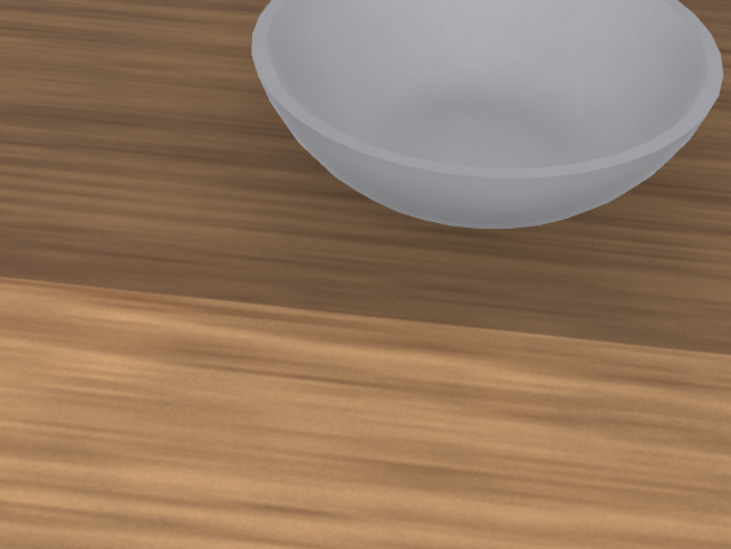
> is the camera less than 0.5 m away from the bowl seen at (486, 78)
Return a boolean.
true
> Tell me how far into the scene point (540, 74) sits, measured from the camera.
0.323 m
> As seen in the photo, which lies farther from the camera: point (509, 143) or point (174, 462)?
point (509, 143)
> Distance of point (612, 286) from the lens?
0.276 m
